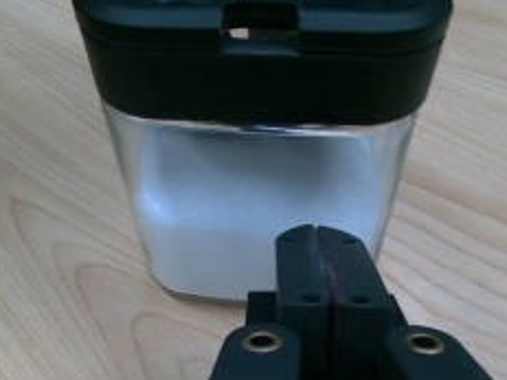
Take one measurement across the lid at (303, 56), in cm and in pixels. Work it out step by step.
Actual size ≈ 6.6 cm
Endpoints: (91, 56), (435, 56)
Size in the image = 435 − 91 = 344 px
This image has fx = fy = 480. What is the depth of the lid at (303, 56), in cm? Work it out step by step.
Distance = focal length × actual size / size in the image = 480 × 6.6 / 344 = 9.2 cm
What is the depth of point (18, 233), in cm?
16.6
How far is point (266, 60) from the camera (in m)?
0.086
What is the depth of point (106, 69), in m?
0.092
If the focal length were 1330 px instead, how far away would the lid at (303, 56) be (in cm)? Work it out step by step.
Distance = focal length × actual size / size in the image = 1330 × 6.6 / 344 = 25.5 cm
